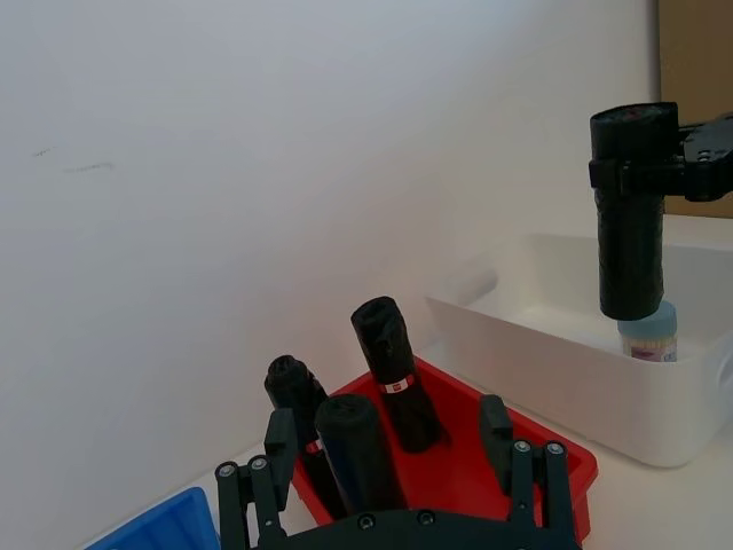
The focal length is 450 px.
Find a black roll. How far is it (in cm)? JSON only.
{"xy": [356, 453], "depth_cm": 27.5}
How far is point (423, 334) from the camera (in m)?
0.63
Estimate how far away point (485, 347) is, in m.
0.47
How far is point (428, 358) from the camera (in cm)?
61.1
